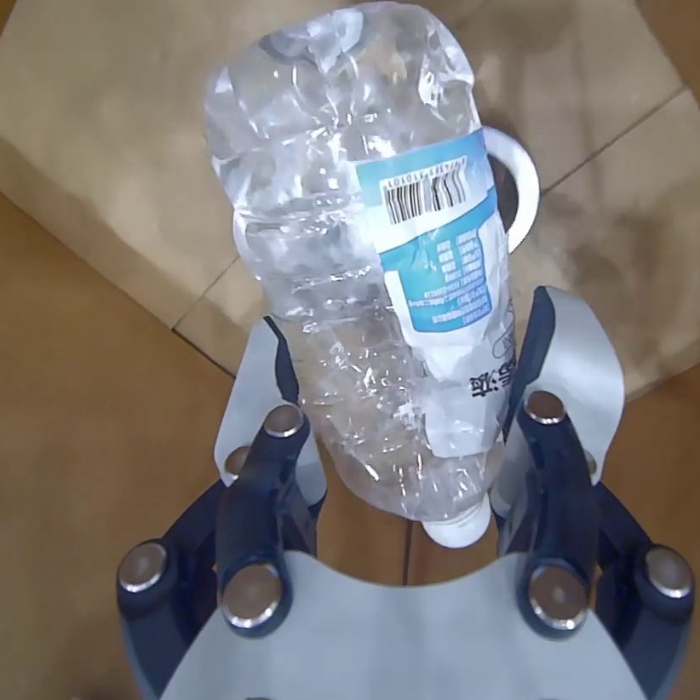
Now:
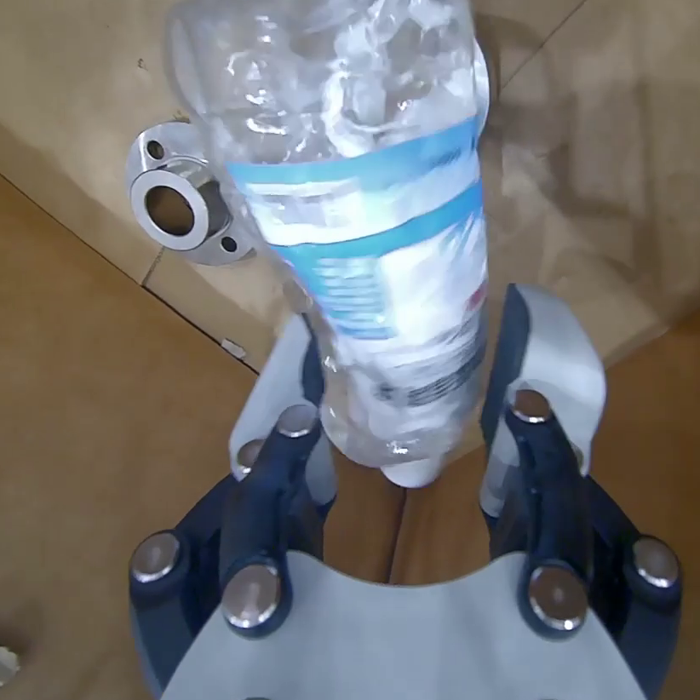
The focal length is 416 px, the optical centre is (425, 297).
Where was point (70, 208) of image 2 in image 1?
[103, 253]
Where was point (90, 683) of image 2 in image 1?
out of view
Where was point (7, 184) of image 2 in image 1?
[33, 225]
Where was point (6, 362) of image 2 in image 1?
[61, 423]
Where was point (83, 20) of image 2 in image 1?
[147, 80]
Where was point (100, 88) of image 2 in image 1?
[156, 146]
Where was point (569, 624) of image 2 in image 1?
on the gripper
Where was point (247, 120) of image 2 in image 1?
moved
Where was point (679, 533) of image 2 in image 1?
hidden
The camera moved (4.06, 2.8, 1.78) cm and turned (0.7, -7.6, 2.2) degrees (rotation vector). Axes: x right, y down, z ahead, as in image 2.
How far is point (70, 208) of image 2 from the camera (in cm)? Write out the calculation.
Same point in image 1: (103, 253)
Lens distortion: too large to triangulate
Estimated depth ≈ 17.8 cm
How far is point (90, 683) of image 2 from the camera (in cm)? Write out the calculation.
Same point in image 1: out of view, so can't triangulate
Estimated depth ≈ 11.1 cm
